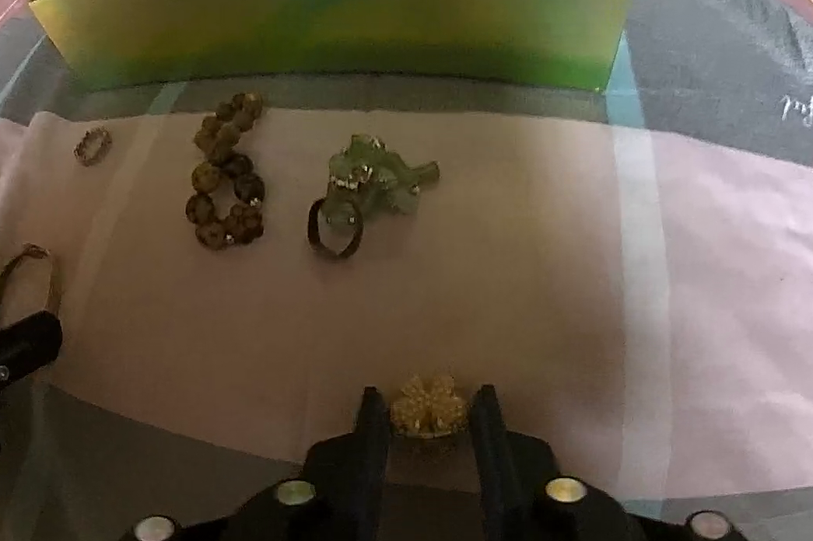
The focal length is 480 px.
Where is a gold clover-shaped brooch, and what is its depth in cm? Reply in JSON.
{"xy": [424, 413], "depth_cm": 11.5}
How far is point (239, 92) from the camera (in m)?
0.18
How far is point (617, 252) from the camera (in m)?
0.15
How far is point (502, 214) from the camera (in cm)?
15.5
